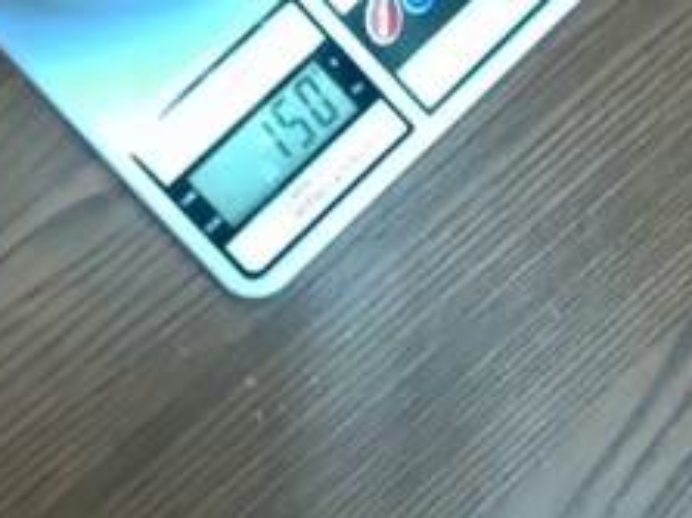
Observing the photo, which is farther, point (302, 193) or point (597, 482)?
point (597, 482)

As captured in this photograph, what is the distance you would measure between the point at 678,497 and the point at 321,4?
0.189 metres

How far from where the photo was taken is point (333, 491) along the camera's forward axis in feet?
1.031

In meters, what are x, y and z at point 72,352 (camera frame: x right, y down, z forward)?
(-0.083, 0.028, 0.307)

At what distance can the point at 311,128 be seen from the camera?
0.299m

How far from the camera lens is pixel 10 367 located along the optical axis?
0.305 metres

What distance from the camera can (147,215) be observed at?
31.0 cm

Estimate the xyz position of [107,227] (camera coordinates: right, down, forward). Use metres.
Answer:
(-0.074, -0.010, 0.309)

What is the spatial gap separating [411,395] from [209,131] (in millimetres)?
102

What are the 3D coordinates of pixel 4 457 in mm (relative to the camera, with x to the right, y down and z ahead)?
(-102, 59, 304)

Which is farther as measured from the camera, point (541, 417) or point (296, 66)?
point (541, 417)

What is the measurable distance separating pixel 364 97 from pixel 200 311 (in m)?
0.082

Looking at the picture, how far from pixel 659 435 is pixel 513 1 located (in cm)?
14.3

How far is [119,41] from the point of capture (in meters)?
0.288

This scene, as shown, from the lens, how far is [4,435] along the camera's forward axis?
30.4cm

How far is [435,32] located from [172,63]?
0.264ft

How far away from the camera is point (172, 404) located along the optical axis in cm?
31.0

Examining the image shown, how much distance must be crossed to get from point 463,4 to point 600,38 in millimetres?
52

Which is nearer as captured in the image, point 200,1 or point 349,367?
point 200,1

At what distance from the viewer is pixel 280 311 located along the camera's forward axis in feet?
1.030

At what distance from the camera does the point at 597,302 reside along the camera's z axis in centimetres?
32.4
